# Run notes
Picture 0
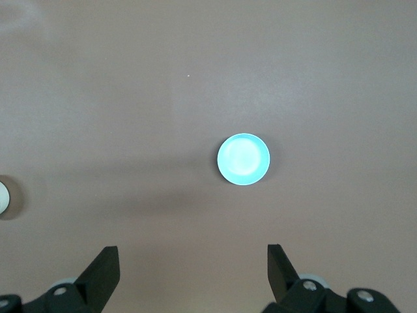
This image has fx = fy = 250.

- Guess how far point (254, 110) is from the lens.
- about 60.1 centimeters
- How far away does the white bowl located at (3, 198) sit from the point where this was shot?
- about 61.2 centimeters
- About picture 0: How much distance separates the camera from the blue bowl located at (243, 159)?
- about 60.8 centimeters
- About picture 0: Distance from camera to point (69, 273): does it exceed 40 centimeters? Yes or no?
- yes
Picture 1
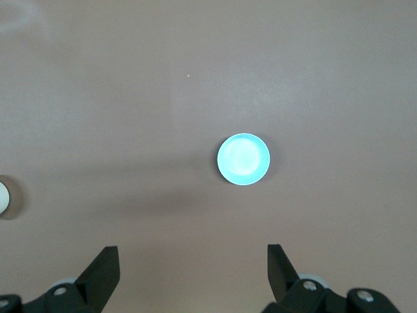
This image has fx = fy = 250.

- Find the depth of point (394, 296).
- about 65.8 centimeters
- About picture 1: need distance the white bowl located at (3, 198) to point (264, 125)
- about 66.1 centimeters
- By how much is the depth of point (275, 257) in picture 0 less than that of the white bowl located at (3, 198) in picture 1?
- 48.1 centimeters
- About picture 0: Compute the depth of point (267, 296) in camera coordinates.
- about 66.7 centimeters
